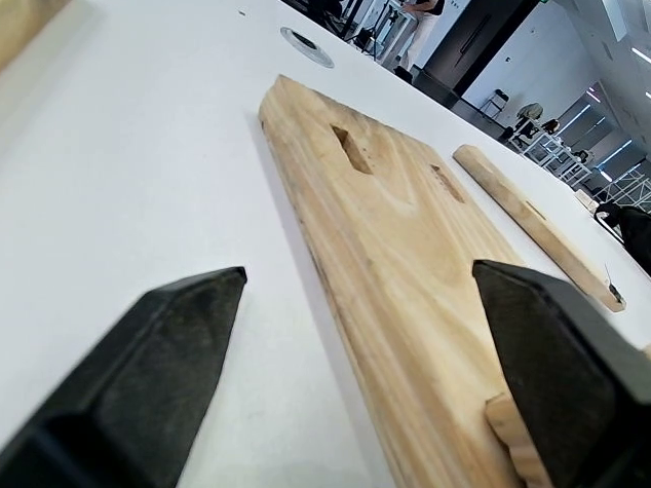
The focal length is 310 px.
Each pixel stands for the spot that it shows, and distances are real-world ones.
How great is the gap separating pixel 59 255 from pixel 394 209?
0.132 metres

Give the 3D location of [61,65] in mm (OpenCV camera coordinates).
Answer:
(-111, -75, 140)

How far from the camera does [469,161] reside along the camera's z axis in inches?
15.52

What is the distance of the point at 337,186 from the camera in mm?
141

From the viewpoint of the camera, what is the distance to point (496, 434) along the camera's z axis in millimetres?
93

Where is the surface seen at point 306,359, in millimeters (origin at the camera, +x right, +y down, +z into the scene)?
(-7, 41, 107)

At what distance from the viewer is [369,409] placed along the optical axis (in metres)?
0.105

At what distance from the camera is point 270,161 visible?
0.178 metres

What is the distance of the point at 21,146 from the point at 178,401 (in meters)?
0.101

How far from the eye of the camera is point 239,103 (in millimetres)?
198

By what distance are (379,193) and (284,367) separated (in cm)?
10.0

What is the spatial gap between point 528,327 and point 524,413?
0.069 feet

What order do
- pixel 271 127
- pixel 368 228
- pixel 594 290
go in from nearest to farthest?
pixel 368 228, pixel 271 127, pixel 594 290

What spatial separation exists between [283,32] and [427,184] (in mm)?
245

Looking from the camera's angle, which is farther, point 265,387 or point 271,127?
point 271,127

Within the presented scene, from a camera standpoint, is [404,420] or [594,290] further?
[594,290]

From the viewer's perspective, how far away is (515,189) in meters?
0.369

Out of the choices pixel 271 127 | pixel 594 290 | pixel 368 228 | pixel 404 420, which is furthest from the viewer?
pixel 594 290

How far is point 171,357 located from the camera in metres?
0.064

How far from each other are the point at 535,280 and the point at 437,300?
5.9cm

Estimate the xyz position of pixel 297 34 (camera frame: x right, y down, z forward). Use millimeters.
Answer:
(-31, -235, 366)

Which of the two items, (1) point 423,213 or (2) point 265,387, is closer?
(2) point 265,387

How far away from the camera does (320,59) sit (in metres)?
0.356
